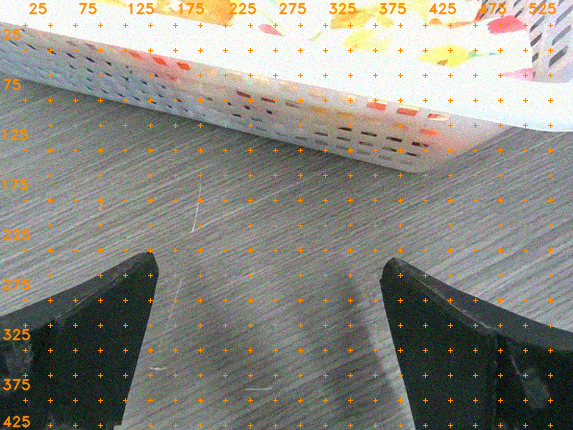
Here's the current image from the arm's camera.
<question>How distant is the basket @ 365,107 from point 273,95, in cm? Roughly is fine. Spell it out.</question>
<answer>Four centimetres.</answer>
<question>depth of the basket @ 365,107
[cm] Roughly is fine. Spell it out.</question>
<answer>Fourteen centimetres.</answer>
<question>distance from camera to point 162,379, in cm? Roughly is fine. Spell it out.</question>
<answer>Seventeen centimetres.</answer>
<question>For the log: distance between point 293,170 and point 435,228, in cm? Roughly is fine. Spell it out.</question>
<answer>Eight centimetres.</answer>
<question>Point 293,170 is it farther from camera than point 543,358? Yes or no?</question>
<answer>Yes.</answer>
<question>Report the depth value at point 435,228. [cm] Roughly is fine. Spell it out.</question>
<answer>Twenty centimetres.</answer>
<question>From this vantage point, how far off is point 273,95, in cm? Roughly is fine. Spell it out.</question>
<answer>Fifteen centimetres.</answer>
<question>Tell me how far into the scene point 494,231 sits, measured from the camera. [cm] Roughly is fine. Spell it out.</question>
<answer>Twenty centimetres.</answer>
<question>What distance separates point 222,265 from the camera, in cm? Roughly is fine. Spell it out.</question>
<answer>Nineteen centimetres.</answer>
